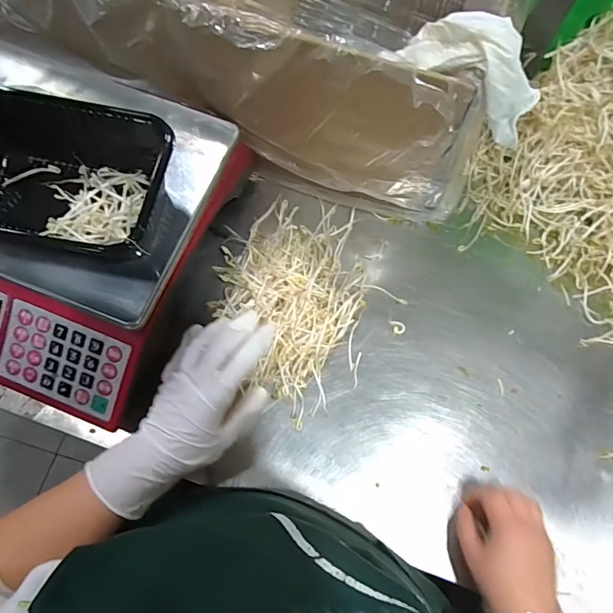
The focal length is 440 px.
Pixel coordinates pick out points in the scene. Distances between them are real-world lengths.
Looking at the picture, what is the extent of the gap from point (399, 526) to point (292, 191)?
37.7 centimetres

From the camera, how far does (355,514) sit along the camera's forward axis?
16.52 inches

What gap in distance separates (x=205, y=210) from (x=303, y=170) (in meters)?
0.118

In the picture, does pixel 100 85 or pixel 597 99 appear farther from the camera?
pixel 597 99

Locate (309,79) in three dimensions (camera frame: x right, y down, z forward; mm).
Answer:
(2, -187, 364)

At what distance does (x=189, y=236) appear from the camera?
1.320ft

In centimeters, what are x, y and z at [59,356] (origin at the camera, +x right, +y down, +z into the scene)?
(-22.5, 4.5, 40.2)

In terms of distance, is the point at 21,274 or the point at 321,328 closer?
the point at 21,274

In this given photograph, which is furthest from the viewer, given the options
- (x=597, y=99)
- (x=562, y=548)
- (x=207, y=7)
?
(x=597, y=99)

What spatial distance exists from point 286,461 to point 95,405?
0.187 m

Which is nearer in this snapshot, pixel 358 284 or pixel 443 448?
pixel 443 448

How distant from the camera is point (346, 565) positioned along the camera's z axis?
254 millimetres

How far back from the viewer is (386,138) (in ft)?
1.232

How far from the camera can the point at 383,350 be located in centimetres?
47.3

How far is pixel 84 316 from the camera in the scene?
0.387 m

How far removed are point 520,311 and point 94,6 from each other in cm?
49.5

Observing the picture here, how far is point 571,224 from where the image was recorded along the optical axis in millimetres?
512

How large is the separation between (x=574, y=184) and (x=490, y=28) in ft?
0.877

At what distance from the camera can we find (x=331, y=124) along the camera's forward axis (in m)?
0.390

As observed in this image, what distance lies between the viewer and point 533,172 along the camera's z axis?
0.523 m

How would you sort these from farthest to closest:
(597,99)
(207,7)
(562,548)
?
(597,99)
(562,548)
(207,7)

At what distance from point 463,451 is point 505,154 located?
358 mm

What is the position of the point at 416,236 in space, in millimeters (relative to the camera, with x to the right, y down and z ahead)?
(128, -82, 516)
